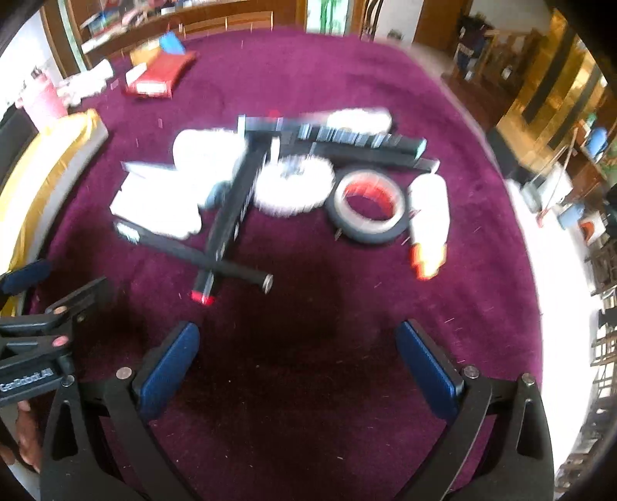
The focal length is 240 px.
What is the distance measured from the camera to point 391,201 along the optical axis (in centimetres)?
15.6

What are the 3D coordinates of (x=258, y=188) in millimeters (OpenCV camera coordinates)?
(-24, -41, 146)

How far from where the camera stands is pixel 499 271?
14.6cm

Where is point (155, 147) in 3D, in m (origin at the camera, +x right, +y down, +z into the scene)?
(-0.155, -0.115, 0.207)

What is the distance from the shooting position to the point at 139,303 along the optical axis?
141mm

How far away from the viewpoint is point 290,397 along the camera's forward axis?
4.72 inches

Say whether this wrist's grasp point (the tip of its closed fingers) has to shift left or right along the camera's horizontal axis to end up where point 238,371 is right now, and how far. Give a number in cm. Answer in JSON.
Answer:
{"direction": "left", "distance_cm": 3.6}

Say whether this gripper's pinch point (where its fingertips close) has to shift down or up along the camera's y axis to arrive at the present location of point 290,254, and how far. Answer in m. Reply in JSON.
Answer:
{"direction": "up", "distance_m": 0.036}

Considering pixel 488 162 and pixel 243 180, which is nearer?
pixel 243 180

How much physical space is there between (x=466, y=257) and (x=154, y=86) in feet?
1.414

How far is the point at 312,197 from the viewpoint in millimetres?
146

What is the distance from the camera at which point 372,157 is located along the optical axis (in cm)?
17.4

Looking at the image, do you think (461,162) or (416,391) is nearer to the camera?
(416,391)

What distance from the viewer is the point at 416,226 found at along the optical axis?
0.465ft

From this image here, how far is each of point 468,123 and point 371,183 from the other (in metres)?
0.256

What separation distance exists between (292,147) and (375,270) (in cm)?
10.7

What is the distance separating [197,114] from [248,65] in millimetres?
159

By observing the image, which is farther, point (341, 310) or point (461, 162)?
point (461, 162)

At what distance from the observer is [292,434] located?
0.110 meters

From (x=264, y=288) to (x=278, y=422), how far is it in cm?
8.4

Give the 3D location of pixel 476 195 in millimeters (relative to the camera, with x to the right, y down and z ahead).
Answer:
(175, -56, 178)

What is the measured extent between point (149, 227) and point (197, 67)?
35.6cm

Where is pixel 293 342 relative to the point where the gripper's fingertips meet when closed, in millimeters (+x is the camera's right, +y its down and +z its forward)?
(-3, 16, 4)

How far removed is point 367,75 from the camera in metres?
0.276

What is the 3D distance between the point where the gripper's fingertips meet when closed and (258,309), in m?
0.028
